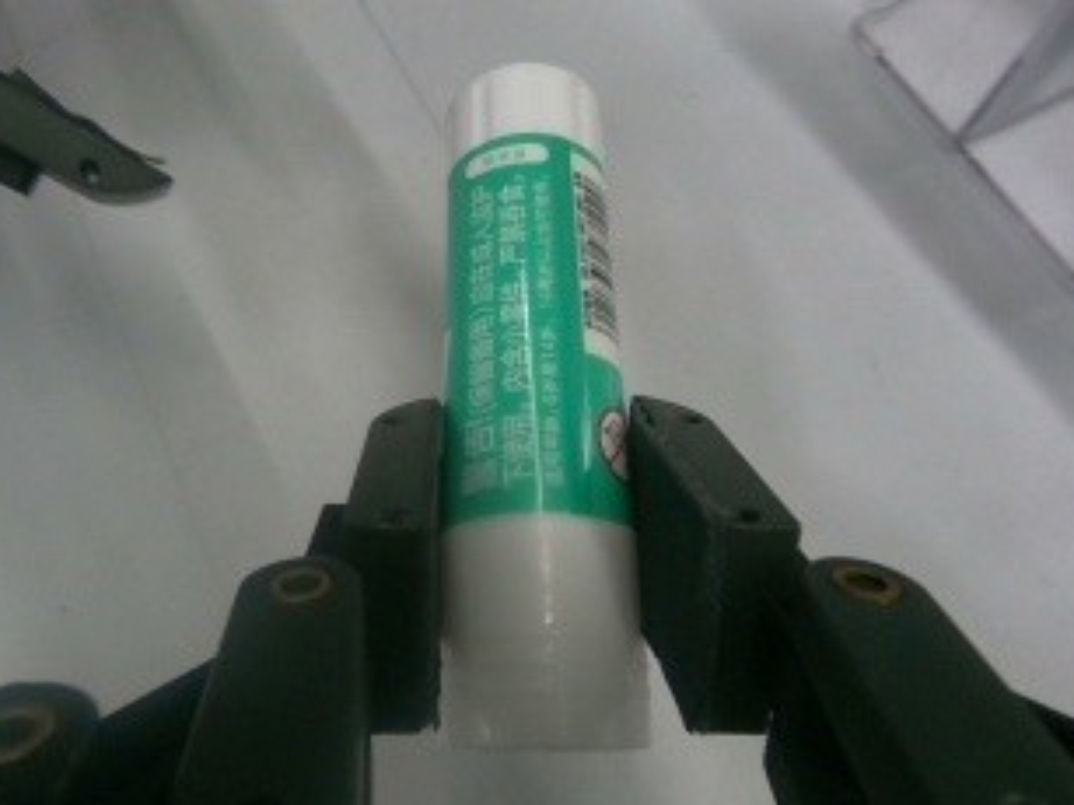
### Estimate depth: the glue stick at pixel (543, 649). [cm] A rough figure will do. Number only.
8

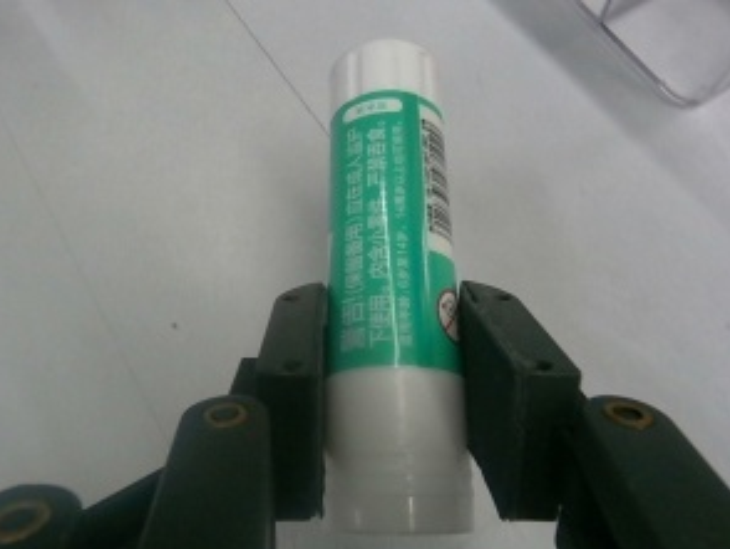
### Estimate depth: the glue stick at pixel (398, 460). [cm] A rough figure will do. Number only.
8

